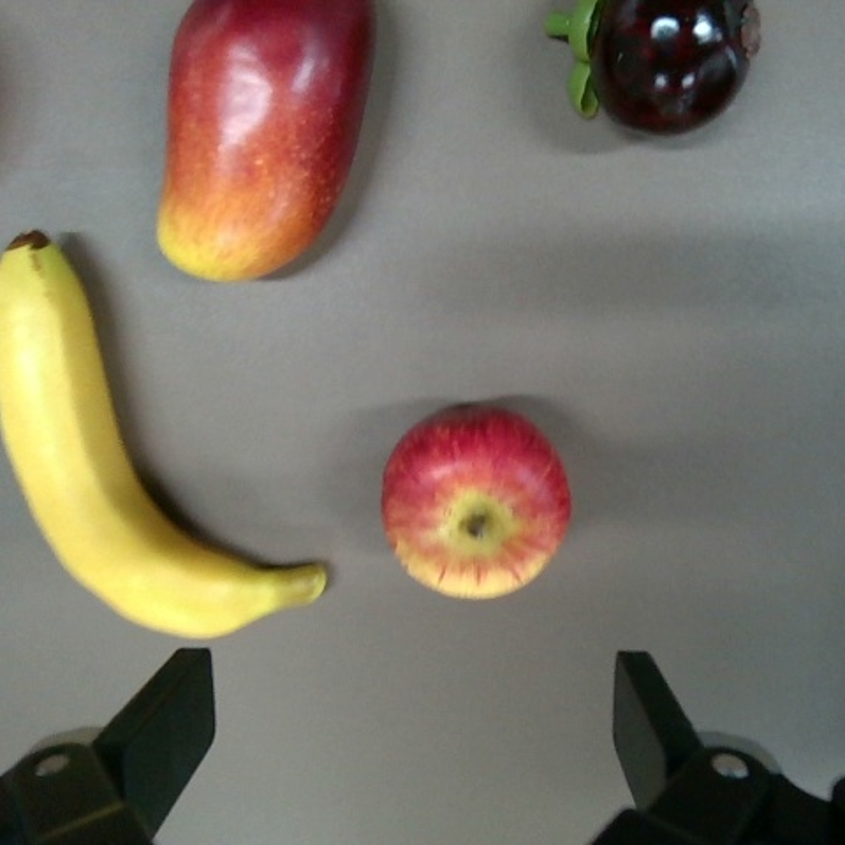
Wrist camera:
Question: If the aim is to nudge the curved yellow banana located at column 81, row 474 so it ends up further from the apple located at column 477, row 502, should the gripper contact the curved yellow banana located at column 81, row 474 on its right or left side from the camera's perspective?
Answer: right

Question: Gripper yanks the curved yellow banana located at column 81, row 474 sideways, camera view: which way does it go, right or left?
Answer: right

